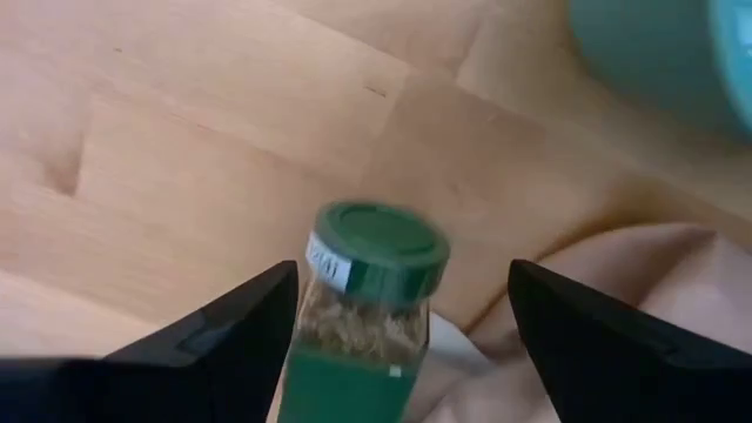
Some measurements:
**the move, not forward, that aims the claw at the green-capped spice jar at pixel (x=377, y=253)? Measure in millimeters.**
left by 9, then up by 7

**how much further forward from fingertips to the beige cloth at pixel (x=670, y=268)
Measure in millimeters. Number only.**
13

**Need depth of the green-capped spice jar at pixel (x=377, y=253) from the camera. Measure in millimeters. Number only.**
107

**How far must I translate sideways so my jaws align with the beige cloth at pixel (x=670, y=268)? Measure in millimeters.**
right by 86

